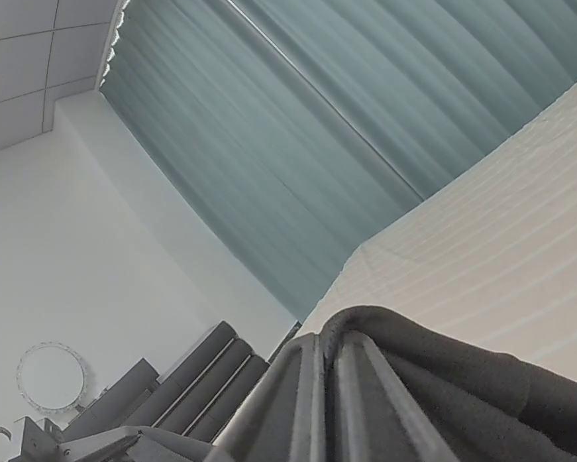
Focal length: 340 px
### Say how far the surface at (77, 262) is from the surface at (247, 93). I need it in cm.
192

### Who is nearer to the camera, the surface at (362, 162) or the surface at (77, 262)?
surface at (362, 162)

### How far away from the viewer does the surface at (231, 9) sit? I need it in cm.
179

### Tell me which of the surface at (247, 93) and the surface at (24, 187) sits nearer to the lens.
surface at (247, 93)

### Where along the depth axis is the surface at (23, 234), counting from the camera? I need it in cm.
244

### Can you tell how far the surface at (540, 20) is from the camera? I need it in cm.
105

